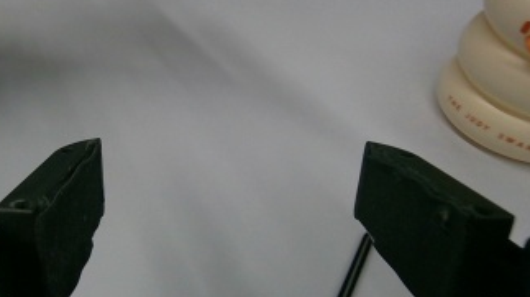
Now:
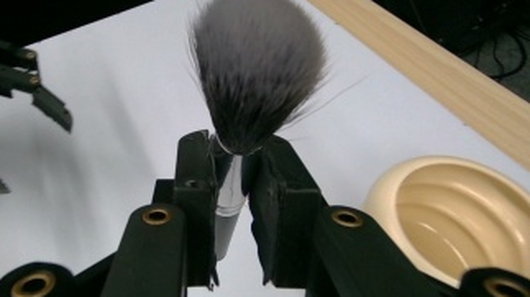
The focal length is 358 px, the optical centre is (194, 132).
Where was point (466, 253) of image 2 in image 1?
out of view
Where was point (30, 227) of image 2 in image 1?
[46, 122]
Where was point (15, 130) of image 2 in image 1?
[15, 41]
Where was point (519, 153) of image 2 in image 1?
out of view
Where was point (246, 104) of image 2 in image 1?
moved
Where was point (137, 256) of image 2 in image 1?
on the gripper
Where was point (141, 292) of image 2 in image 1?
on the gripper
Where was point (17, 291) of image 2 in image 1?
on the gripper
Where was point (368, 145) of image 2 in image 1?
[424, 22]
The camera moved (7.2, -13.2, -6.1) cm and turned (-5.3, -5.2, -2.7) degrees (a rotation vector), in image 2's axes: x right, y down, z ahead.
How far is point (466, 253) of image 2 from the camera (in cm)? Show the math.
Same point in image 1: out of view, so can't triangulate
Depth ≈ 25.7 cm
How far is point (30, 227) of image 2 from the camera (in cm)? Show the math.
Same point in image 1: (46, 122)
Lens distortion: small
Corrected for the turn = (46, 122) rotated by (5.3, 5.2, 2.7) degrees = (83, 83)
Disparity in y = 83 - 227 = -144 px
Pixels from centre = 83 - 132 = -49 px
Depth = (focal length × move down - pixels from centre × move ahead) / disparity = (358 × (-13.2) - (-49) × (-6.1)) / (-144) = (-4725.6 - 298.9) / (-144) = -5024.5 / (-144) = 34.9 cm
